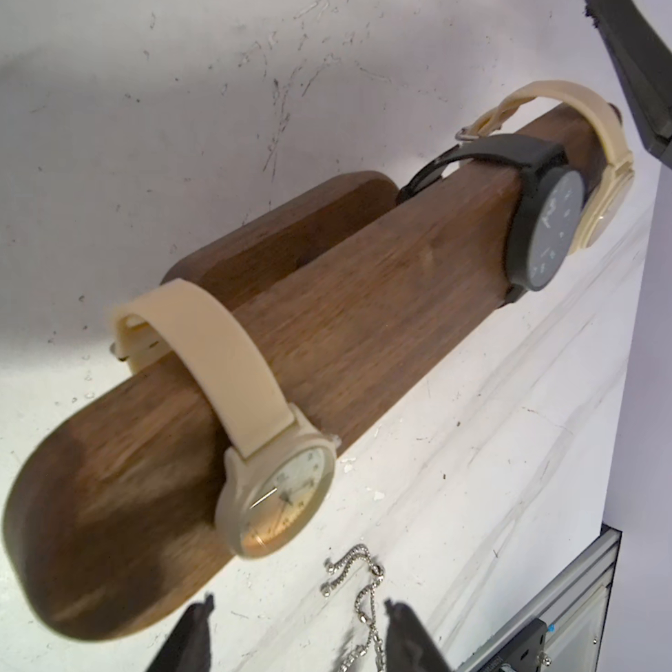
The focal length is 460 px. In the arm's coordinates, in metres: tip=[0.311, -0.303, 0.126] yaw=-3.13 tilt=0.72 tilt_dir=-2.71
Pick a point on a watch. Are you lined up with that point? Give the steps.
Watch: at (281, 454)
Going straight down, the gripper lands at: (236, 565)
Gap right in the picture ≈ 0.001 m
Gap up in the picture ≈ 0.032 m
Picture right, in the arm's axes = (cos(yaw), sin(yaw)) = (cos(-3.13), sin(-3.13)) = (-1.000, -0.012)
Picture up, in the arm's axes = (-sin(yaw), cos(yaw)) = (0.012, -1.000)
Move = gap right × picture right + gap up × picture up = 0.001 × (-1.000, -0.012) + 0.032 × (0.012, -1.000) = (-0.001, -0.032) m
Target = tip + move = (0.311, -0.303) + (-0.001, -0.032) = (0.310, -0.335) m
Distance to move = √((-0.001)² + (-0.032)²) = 0.032 m
Lined up (within 0.02 m)? 0.032 ≥ 0.02, so no
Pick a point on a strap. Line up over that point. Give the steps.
Strap: at (175, 319)
Going straight down, the gripper lands at: (236, 565)
Gap right in the picture ≈ -0.012 m
Gap up in the picture ≈ 0.058 m
Picture right, in the arm's axes = (cos(yaw), sin(yaw)) = (cos(-3.13), sin(-3.13)) = (-1.000, -0.012)
Picture up, in the arm's axes = (-sin(yaw), cos(yaw)) = (0.012, -1.000)
Move = gap right × picture right + gap up × picture up = -0.012 × (-1.000, -0.012) + 0.058 × (0.012, -1.000) = (0.013, -0.058) m
Target = tip + move = (0.311, -0.303) + (0.013, -0.058) = (0.324, -0.361) m
Distance to move = √(0.013² + (-0.058)²) = 0.059 m
Lined up before the move (within 0.02 m)? 0.059 ≥ 0.02, so no
